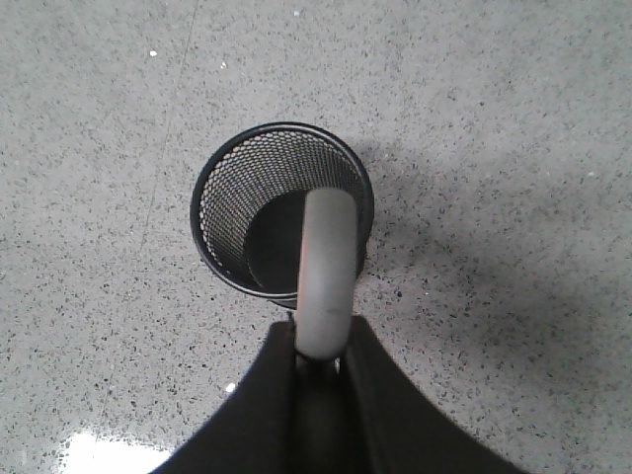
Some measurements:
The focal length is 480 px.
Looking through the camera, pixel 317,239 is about 4 inches away.
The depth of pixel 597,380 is 11 inches.
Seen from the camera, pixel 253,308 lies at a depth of 13 inches.
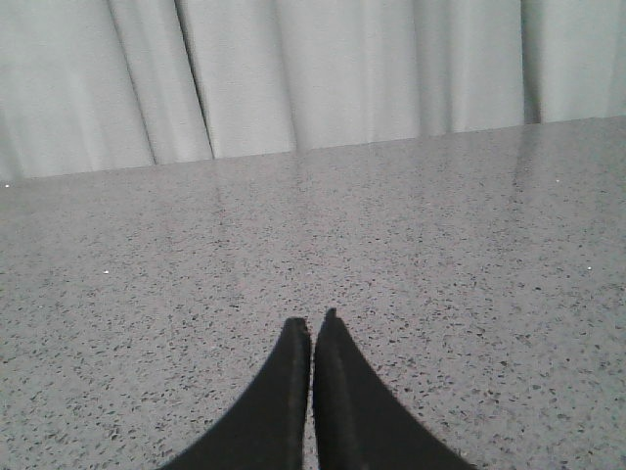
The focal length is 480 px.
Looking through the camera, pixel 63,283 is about 14 inches away.
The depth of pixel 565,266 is 12 inches.
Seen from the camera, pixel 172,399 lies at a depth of 9 inches.
